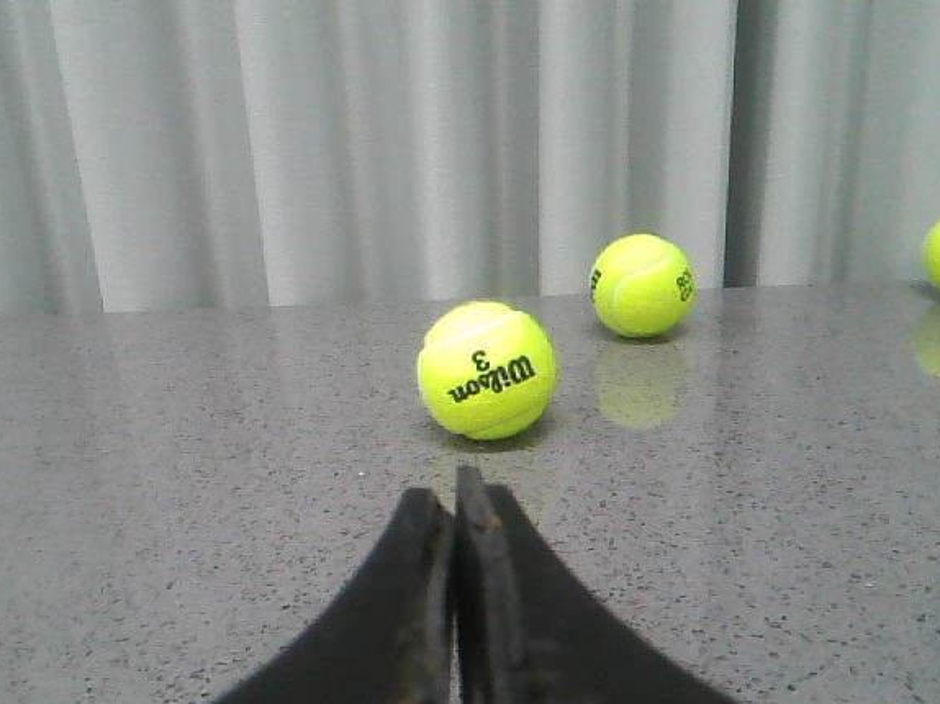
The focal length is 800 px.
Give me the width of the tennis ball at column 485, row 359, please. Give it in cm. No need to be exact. 7 cm
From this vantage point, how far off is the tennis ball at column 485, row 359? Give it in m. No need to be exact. 0.37 m
